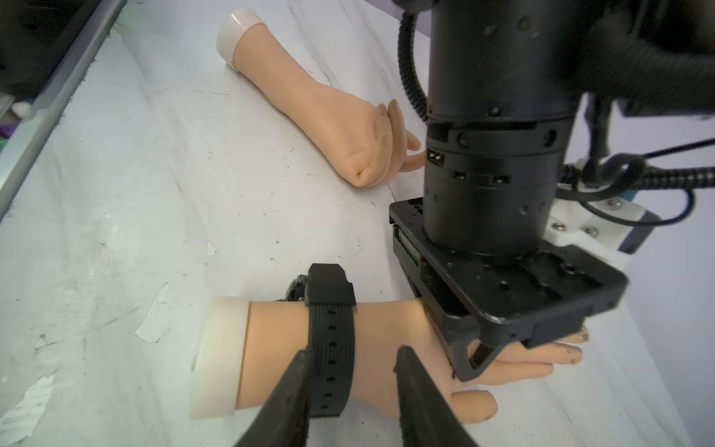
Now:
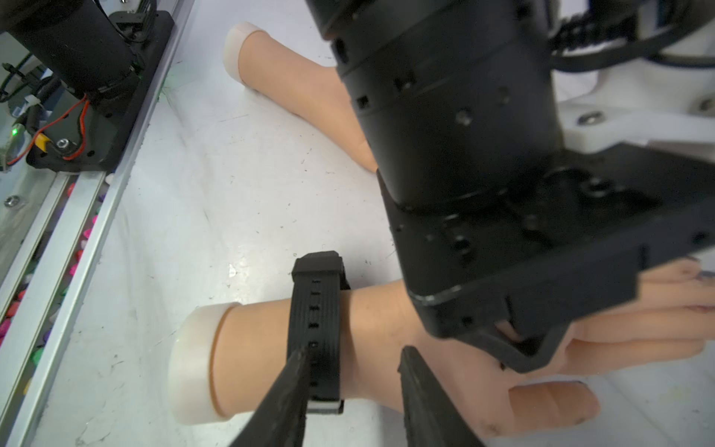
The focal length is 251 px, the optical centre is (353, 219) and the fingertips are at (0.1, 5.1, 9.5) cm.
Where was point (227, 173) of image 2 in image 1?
[205, 148]
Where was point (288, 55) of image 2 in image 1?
[288, 58]
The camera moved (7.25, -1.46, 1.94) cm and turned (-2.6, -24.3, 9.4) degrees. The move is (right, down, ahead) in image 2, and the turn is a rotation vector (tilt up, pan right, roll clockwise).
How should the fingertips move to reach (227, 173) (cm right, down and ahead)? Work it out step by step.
Match in image 1: (205, 148)
Lens distortion: small
Without the rotation = (205, 148) rotated by (2.6, 24.3, -9.4) degrees = (316, 160)
Shift in x = 316 − 227 = 89 px
Pixels from centre = 316 − 353 = -37 px
Depth = (focal length × move right − pixels from centre × move ahead) / shift = (251 × 7.25 − (-37) × 1.94) / 89 = (1819.75 − (-71.78)) / 89 = 1891.53 / 89 = 21.3 cm
Right of the camera ≈ -10.7 cm
Down from the camera ≈ -3.6 cm
From the fingertips = (right, down, depth) − fingertips = (-10.7, -3.6, 21.3) − (0.1, 5.1, 9.5) = (-10.8, -8.7, 11.8) cm
Between the fingers? no
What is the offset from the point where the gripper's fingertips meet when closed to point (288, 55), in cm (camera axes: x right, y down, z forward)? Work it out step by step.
Match in image 1: (288, 58)
Lens distortion: small
Without the rotation = (288, 58) rotated by (2.6, 24.3, -9.4) degrees = (369, 52)
Shift in x = 369 − 288 = 81 px
Pixels from centre = 369 − 353 = 16 px
Depth = (focal length × move right − pixels from centre × move ahead) / shift = (251 × 7.25 − 16 × 1.94) / 81 = (1819.75 − 31.04) / 81 = 1788.71 / 81 = 22.1 cm
Right of the camera ≈ -5.7 cm
Down from the camera ≈ -13.4 cm
From the fingertips = (right, down, depth) − fingertips = (-5.7, -13.4, 22.1) − (0.1, 5.1, 9.5) = (-5.8, -18.5, 12.6) cm
Between the fingers? no
